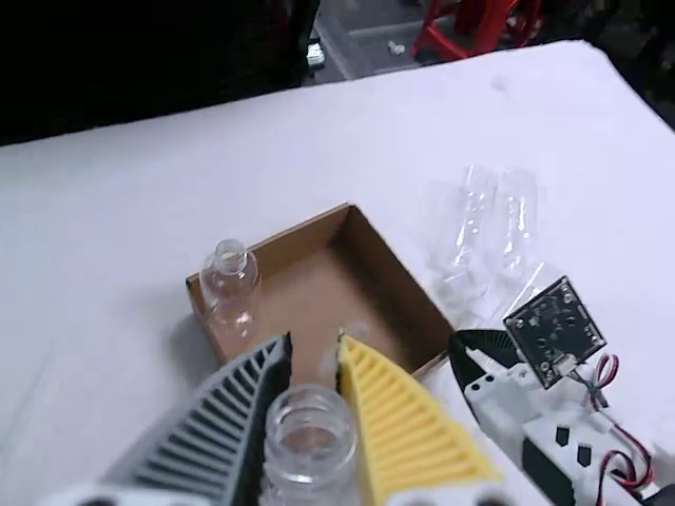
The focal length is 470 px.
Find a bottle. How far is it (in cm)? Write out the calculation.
Position in the image: (230, 279)
Edges: (205, 302), (258, 293)
Size in pixels = √((258 − 205)² + (302 − 293)²) = 54 px
Real size ≈ 4.0 cm
Depth = focal length × real size ÷ size in pixels = 470 × 4.0 ÷ 54 = 34.8 cm
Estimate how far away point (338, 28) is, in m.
1.774
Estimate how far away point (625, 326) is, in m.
0.454
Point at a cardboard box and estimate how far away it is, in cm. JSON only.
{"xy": [333, 278], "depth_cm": 43.2}
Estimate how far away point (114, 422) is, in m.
0.354
